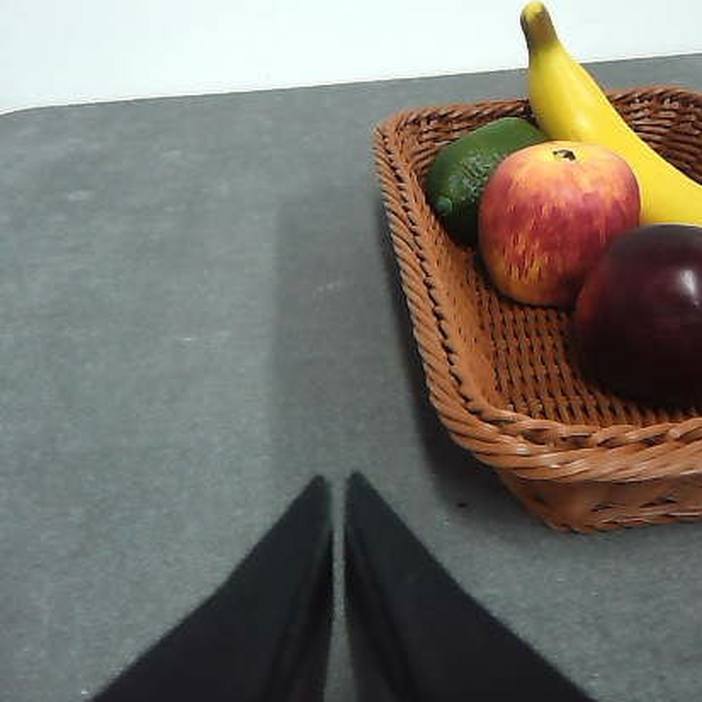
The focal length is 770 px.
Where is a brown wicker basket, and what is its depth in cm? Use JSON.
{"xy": [592, 459], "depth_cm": 20.7}
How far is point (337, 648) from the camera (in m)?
0.230
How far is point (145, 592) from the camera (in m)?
0.249
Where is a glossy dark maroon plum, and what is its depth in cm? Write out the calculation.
Pixel: (663, 323)
Endpoints: (664, 225), (664, 403)
Size in pixels = 403 - 225 = 178 px
True size ≈ 6.5 cm
Distance = focal length × true size / size in pixels = 770 × 6.5 / 178 = 28.1 cm
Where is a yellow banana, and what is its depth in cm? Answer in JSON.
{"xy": [573, 111], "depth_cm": 39.3}
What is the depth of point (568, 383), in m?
0.308
